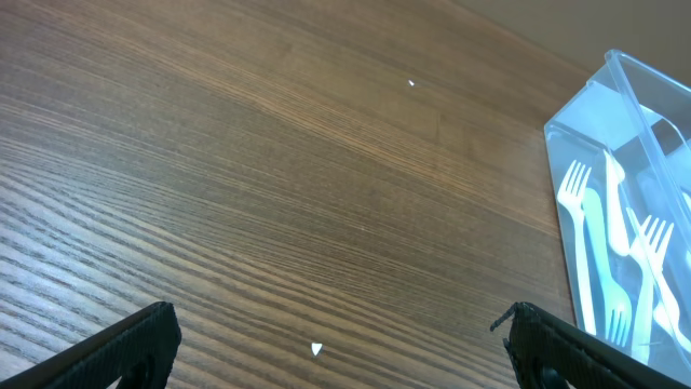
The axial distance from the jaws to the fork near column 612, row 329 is 11 cm.
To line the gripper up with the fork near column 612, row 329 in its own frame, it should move 20 cm right and 13 cm down.
